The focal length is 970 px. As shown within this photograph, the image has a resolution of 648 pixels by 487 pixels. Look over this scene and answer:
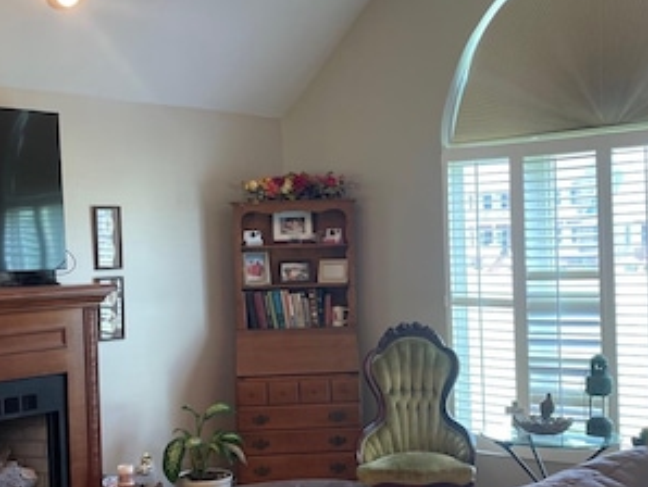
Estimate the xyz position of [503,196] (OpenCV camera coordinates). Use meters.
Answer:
(1.06, -0.27, 5.72)

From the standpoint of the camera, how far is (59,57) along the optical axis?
519 centimetres

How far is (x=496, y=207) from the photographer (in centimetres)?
575

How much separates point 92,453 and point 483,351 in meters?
2.35

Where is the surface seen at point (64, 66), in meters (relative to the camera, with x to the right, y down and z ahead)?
(-1.39, -0.95, 5.26)

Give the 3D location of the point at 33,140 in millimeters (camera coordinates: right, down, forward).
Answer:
(-1497, -530, 5043)

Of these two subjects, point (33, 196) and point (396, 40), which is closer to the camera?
point (33, 196)

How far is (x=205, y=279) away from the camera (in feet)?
20.4

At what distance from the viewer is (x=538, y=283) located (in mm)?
5579

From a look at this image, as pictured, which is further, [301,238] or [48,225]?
[301,238]

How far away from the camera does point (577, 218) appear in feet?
17.8

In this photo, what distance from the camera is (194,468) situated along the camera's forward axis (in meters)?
5.47

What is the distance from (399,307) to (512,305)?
769 millimetres

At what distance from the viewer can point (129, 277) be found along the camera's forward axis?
571 centimetres

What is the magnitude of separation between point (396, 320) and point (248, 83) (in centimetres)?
179

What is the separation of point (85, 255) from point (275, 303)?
1.24 metres

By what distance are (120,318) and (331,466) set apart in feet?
5.06

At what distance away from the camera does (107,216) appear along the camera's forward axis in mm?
5591

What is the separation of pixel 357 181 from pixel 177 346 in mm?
1568

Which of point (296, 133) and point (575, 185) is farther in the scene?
point (296, 133)

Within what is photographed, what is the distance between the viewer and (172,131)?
601cm
